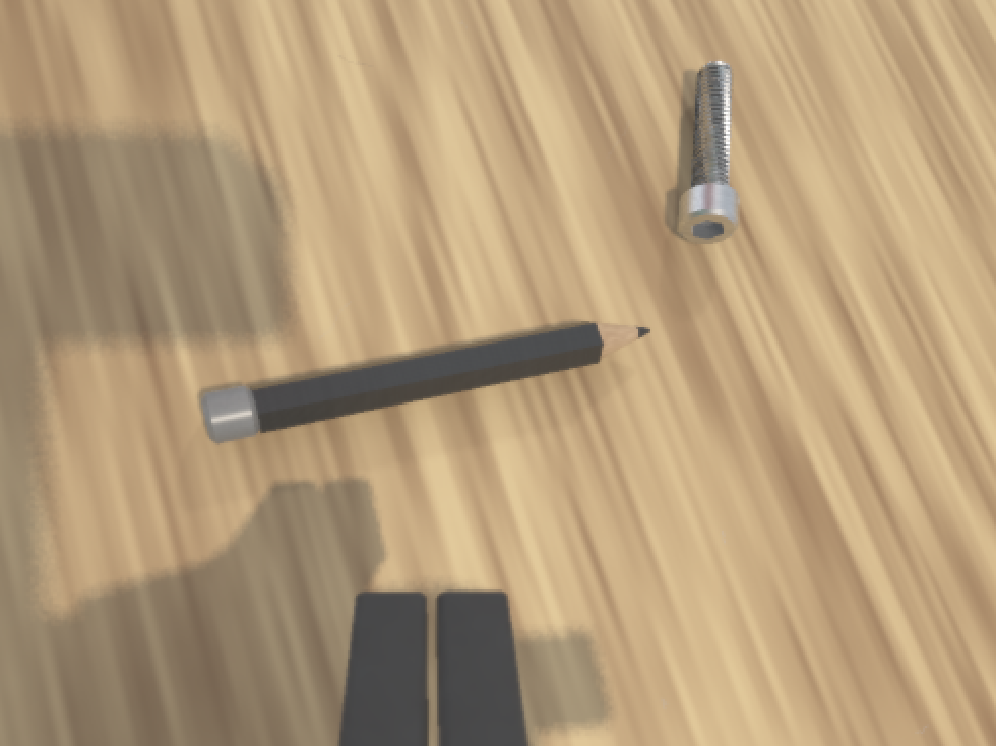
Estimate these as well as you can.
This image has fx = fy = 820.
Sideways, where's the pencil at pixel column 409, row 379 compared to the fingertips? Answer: left: 0.004 meters
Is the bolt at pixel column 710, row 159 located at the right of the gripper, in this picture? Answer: yep
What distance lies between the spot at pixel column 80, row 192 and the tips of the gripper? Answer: 0.118 meters
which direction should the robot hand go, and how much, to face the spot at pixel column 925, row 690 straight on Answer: right: 0.099 meters and down: 0.055 meters
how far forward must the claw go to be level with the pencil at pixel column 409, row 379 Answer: 0.066 meters
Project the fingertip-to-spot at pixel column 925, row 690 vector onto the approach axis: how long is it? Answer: 0.045 meters
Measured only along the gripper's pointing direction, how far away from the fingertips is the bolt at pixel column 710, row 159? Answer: 0.114 meters
